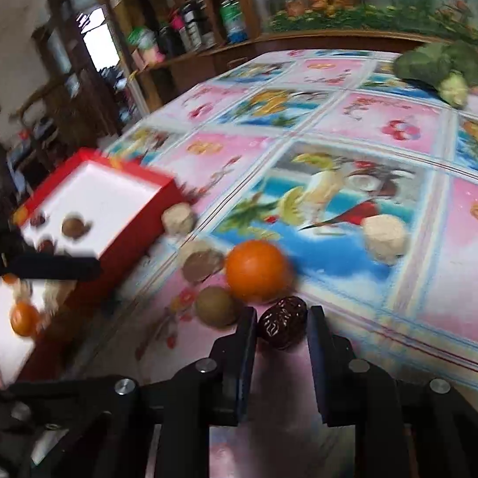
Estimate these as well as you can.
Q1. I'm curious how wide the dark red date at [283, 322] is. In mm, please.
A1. 27 millimeters.

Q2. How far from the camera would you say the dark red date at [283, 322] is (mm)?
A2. 121 millimeters.

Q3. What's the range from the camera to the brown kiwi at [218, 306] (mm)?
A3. 129 millimeters.

